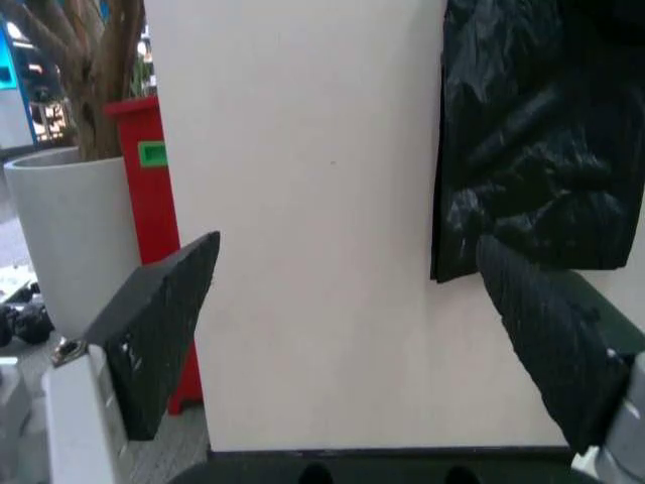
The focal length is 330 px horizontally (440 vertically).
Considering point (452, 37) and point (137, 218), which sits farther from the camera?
point (137, 218)

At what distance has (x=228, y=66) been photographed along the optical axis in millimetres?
495

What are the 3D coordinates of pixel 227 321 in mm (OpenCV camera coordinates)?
(-171, 105, 598)

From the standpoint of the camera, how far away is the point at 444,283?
0.566 metres

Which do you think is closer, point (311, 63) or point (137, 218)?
point (311, 63)

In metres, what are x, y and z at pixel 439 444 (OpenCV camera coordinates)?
(0.235, 0.297, 0.645)

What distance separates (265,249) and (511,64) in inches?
16.32

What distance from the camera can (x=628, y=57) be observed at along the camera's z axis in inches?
16.97

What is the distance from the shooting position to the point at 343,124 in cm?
51.0

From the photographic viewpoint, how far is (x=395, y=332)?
590 millimetres

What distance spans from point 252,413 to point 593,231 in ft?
2.056

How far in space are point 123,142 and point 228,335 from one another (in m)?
0.378

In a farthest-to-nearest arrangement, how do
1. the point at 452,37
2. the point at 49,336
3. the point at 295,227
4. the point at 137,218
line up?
the point at 49,336 → the point at 137,218 → the point at 295,227 → the point at 452,37

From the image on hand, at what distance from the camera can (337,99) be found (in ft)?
1.644

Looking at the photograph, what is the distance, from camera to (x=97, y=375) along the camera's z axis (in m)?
0.068

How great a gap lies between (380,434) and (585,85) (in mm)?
543

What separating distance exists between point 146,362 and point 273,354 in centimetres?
54.5

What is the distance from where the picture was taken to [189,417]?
800 mm

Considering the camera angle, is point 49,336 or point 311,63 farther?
point 49,336

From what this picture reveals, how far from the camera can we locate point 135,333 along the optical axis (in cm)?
7.9

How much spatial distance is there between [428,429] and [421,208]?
0.333 metres

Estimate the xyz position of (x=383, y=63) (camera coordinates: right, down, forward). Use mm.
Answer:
(93, -202, 486)

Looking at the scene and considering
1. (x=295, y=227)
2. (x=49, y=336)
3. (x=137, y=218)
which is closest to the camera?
(x=295, y=227)
